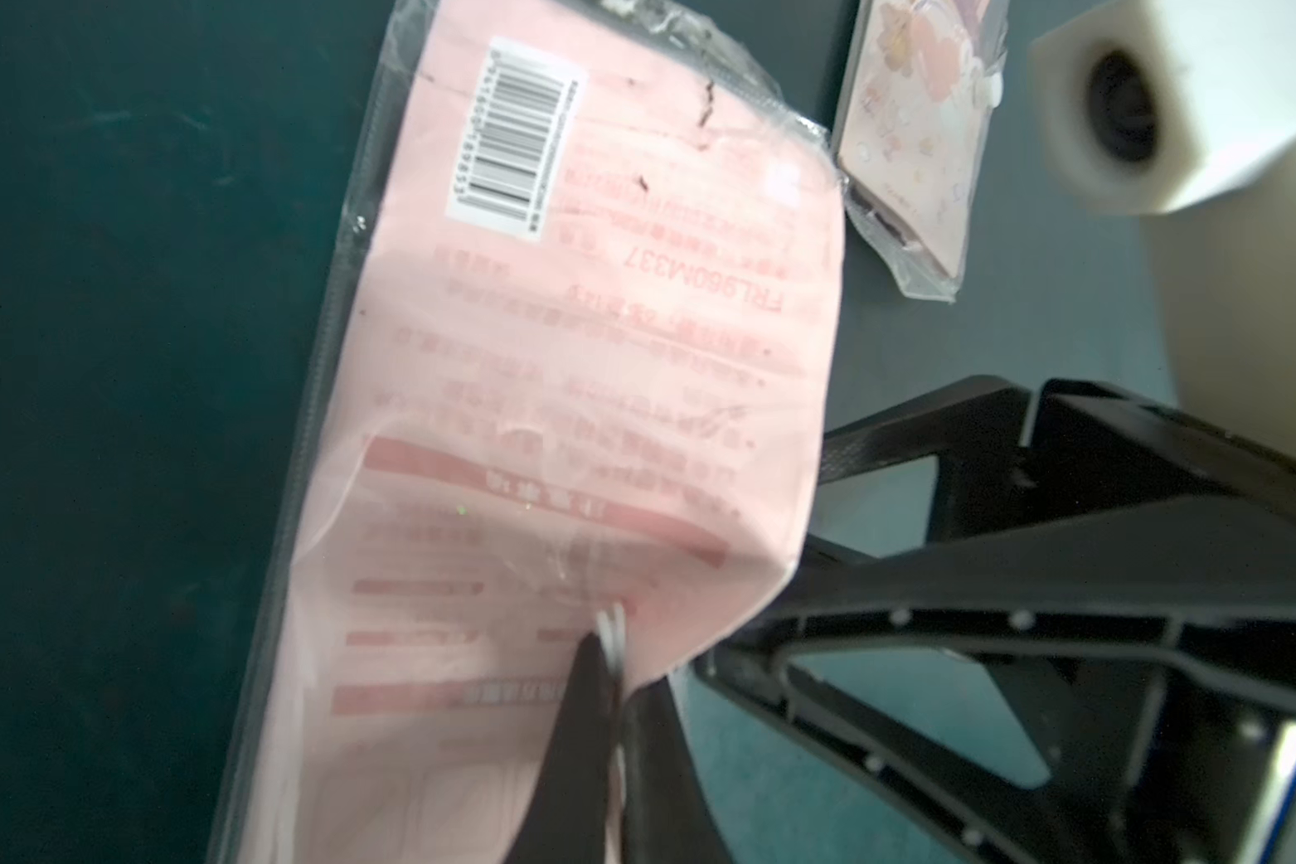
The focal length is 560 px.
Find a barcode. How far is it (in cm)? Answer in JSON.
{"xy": [525, 99], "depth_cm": 8.8}
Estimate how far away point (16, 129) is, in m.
0.07
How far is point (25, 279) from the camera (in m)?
0.07
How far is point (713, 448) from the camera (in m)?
0.09
